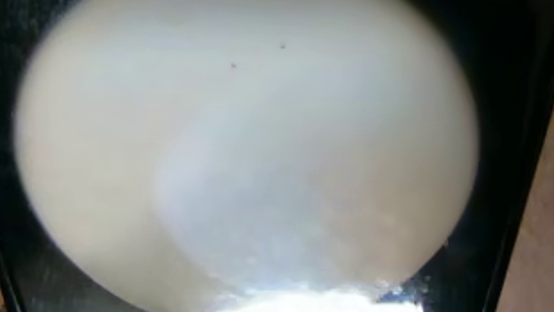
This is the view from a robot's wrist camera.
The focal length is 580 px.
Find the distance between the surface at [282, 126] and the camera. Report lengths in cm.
About 7.4 centimetres
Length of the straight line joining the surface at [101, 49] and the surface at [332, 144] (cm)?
About 3.1 centimetres
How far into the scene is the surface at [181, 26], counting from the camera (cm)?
About 6.8 centimetres
